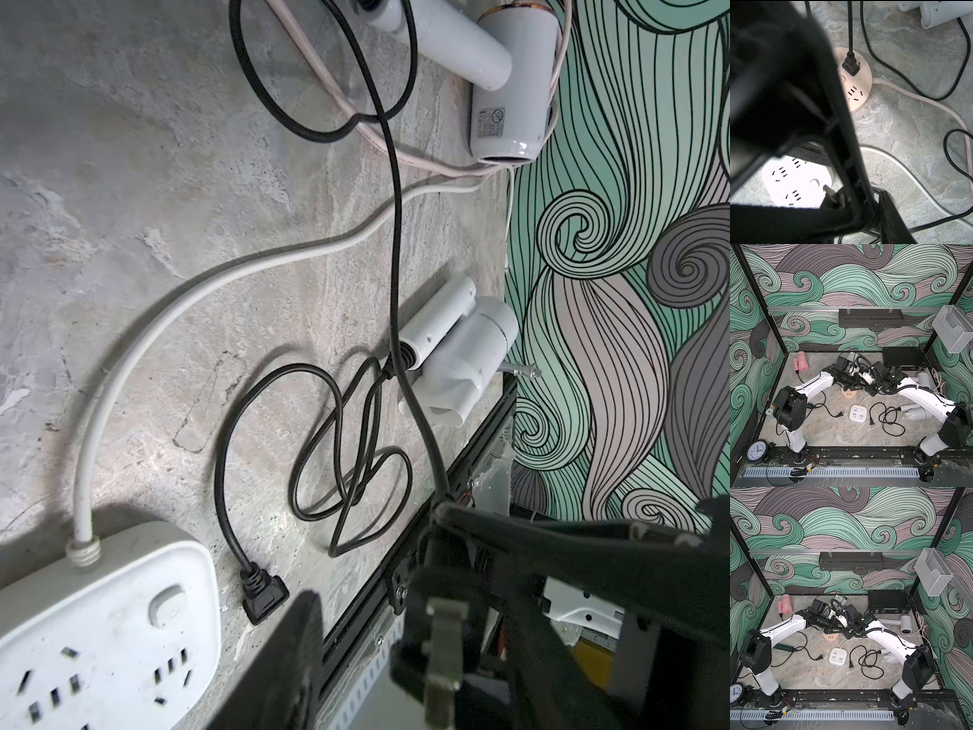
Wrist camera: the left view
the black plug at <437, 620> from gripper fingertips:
0.007 meters
